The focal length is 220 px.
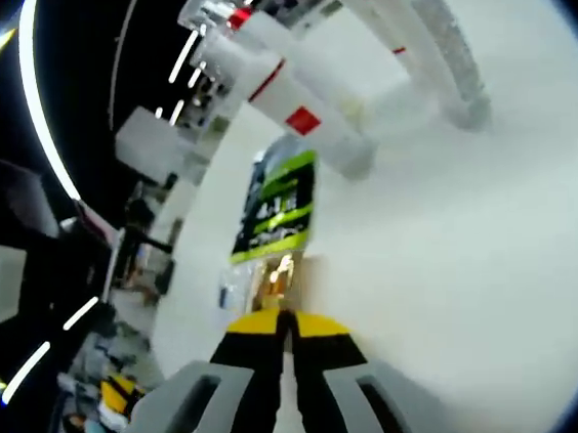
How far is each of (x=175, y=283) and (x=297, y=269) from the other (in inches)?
17.11

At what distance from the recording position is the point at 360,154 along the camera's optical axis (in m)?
0.17

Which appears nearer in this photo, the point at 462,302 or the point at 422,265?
the point at 462,302

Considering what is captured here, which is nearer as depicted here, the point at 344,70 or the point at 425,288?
the point at 425,288

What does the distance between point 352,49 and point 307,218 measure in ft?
1.06

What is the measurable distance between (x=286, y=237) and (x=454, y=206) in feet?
0.46

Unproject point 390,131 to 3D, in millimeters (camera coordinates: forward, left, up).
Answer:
(151, -81, 68)

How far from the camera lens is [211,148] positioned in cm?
330.3

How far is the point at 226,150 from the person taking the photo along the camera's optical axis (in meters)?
0.61

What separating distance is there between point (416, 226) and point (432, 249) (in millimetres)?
18

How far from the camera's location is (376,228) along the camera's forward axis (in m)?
0.13

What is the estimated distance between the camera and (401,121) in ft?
0.48

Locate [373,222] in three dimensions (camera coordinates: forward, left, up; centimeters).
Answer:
(13.3, -5.5, -0.4)

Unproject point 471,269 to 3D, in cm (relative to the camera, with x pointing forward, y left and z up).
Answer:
(7.3, -8.6, -2.5)

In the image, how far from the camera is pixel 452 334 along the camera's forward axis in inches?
2.65

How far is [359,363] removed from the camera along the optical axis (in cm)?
6.0

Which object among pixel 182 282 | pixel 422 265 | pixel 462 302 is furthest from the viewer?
pixel 182 282

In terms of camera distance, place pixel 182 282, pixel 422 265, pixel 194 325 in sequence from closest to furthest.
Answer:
pixel 422 265 → pixel 194 325 → pixel 182 282

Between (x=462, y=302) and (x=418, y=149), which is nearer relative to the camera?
(x=462, y=302)

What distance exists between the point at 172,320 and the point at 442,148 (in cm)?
52.1

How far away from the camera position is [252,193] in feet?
0.98

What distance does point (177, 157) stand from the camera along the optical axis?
3.87m
